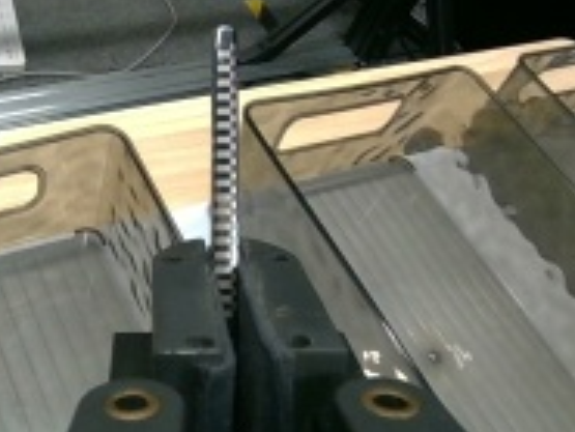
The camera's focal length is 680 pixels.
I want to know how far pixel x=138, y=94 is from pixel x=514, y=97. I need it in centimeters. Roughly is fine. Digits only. 103
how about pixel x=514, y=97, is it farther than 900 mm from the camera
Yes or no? No
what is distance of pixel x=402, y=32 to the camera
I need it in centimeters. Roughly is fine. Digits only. 170
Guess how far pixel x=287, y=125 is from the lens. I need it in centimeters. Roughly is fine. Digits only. 36
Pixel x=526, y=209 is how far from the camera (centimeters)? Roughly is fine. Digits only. 40
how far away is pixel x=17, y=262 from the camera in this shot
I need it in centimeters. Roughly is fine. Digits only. 32
